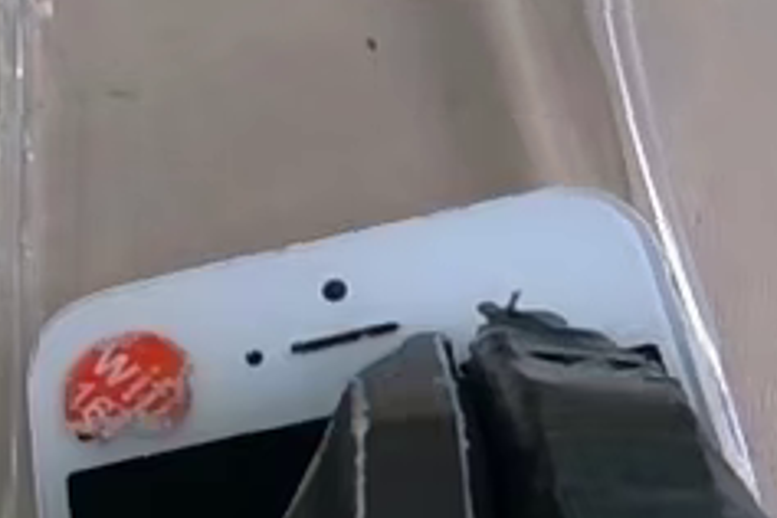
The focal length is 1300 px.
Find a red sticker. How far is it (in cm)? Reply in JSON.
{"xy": [122, 391], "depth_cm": 11.2}
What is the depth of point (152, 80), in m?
0.130
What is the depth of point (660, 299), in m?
0.111
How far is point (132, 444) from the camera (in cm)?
11.0
